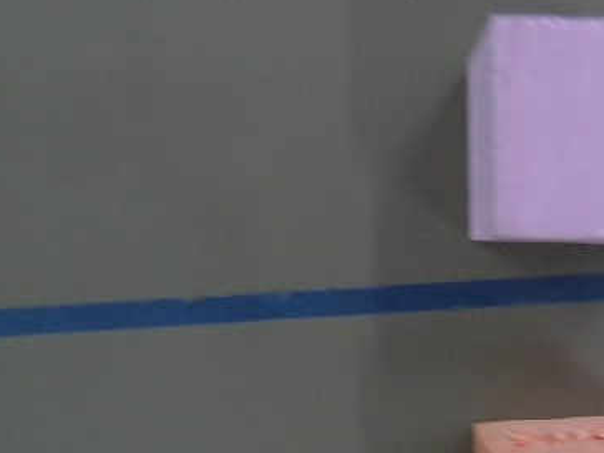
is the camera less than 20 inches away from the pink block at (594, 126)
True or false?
true

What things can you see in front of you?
I see a lilac block, part of a salmon-orange block and a strip of blue tape on a grey surface.

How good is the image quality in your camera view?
The image is somewhat soft and grainy, with dim lighting.

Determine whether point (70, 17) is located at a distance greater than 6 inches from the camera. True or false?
true

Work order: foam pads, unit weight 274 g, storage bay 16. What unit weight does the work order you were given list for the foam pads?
274 g

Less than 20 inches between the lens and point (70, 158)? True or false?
true

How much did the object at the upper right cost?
I can't tell its price from the photo.

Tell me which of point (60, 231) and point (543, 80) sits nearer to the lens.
point (543, 80)

